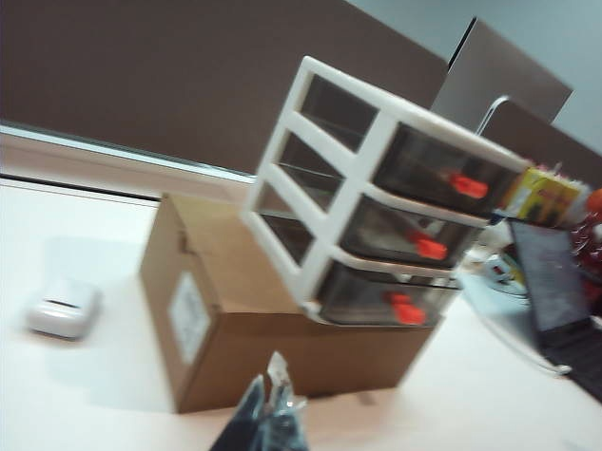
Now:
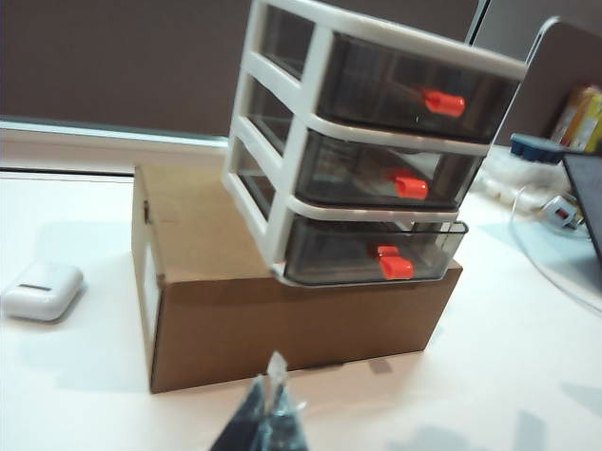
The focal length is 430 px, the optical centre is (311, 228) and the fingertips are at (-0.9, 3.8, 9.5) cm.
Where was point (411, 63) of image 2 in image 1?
[449, 152]
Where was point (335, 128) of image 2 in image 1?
[384, 196]
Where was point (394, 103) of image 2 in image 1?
[431, 182]
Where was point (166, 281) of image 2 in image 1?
[223, 311]
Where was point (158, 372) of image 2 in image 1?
[190, 394]
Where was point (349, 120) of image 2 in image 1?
[395, 191]
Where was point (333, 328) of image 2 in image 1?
[338, 363]
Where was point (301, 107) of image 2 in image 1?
[355, 174]
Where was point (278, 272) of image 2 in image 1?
[311, 310]
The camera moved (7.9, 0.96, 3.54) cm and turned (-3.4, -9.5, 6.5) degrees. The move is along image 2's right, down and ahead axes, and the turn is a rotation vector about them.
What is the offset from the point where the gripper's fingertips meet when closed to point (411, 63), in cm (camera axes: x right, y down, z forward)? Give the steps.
In image 1: (449, 152)
Lens distortion: small
Without the rotation = (449, 152) rotated by (3.4, 9.5, -6.5) degrees = (523, 98)
Shift in x = 523 - 411 = 112 px
Pixels from centre = 523 - 311 = 212 px
Depth = (focal length * move right - pixels from centre * move ahead) / shift = (430 * 7.9 - 212 * 3.54) / 112 = (3397 - 750.48) / 112 = 2646.52 / 112 = 23.6 cm
Right of the camera = (x - centre x) * depth / focal length = (411 - 311) * 23.6 / 430 = 5.5 cm
Down from the camera = (y - centre y) * depth / focal length = (63 - 228) * 23.6 / 430 = -9.1 cm
Offset = (right, down, depth) - fingertips = (5.5, -9.1, 23.6) - (-0.9, 3.8, 9.5) = (6.4, -12.9, 14.1) cm
If I closed now, would that point be between the fingertips? no
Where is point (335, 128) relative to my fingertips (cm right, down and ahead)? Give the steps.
In image 1: (384, 196)
Lens distortion: small
Without the rotation = (384, 196) rotated by (3.4, 9.5, -6.5) degrees = (455, 156)
Shift in x = 455 - 335 = 120 px
Pixels from centre = 455 - 311 = 144 px
Depth = (focal length * move right - pixels from centre * move ahead) / shift = (430 * 7.9 - 144 * 3.54) / 120 = (3397 - 509.76) / 120 = 2887.24 / 120 = 24.1 cm
Right of the camera = (x - centre x) * depth / focal length = (335 - 311) * 24.1 / 430 = 1.3 cm
Down from the camera = (y - centre y) * depth / focal length = (128 - 228) * 24.1 / 430 = -5.6 cm
Offset = (right, down, depth) - fingertips = (1.3, -5.6, 24.1) - (-0.9, 3.8, 9.5) = (2.2, -9.4, 14.6) cm
If I closed now, would that point be between the fingertips? no
